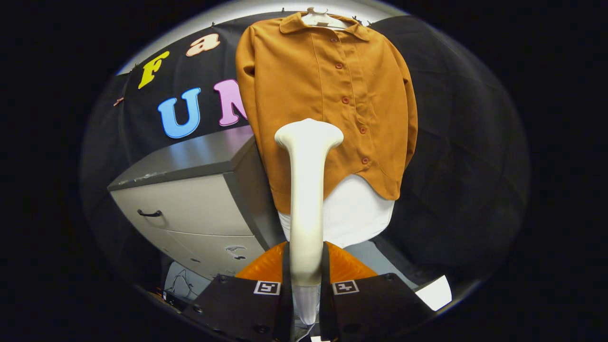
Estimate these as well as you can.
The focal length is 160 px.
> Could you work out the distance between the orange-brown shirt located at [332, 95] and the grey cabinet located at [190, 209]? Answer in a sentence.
A straight line from the orange-brown shirt located at [332, 95] to the grey cabinet located at [190, 209] would be 0.39 m long.
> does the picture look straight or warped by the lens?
it's warped by a fisheye lens, with dark black corners around the round view.
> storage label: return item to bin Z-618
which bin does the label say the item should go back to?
bin Z-618
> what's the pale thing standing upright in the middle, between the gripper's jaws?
it's a white handheld tool with a long handle and a wider head, like a garment steamer.
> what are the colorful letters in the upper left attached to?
the black backdrop
